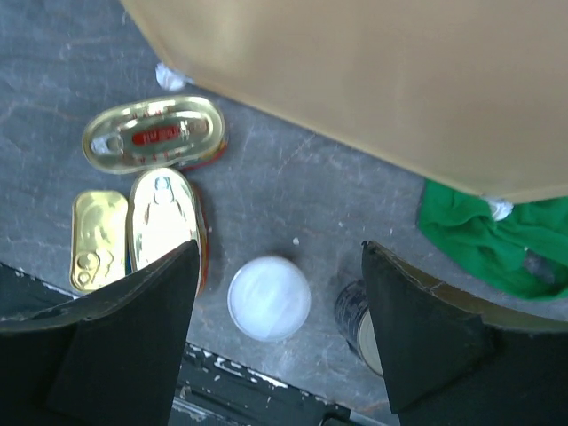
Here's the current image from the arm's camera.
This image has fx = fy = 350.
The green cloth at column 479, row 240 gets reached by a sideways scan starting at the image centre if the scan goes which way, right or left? right
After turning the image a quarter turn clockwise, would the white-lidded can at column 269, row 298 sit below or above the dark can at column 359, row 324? above
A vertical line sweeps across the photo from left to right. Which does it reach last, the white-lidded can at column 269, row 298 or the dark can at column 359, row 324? the dark can
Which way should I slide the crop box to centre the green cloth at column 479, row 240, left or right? right
